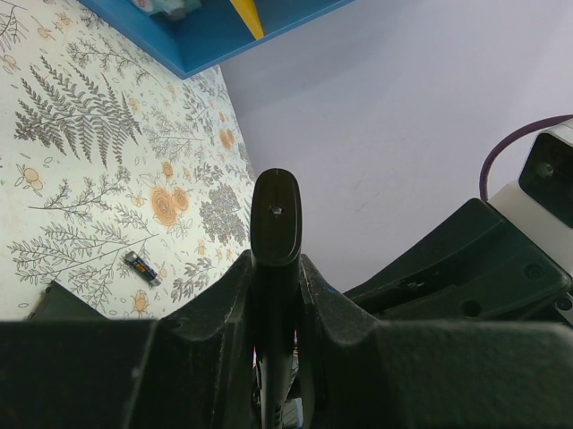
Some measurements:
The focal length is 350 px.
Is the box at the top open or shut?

Open

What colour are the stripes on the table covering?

The table covering isn't striped; it has a pattern of leaves and flowers.

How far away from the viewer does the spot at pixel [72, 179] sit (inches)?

10.9 inches

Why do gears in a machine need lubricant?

Lubricant reduces friction and wear between the gear teeth.

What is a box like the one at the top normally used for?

Holding or storing things

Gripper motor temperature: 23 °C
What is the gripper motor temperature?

23 °C

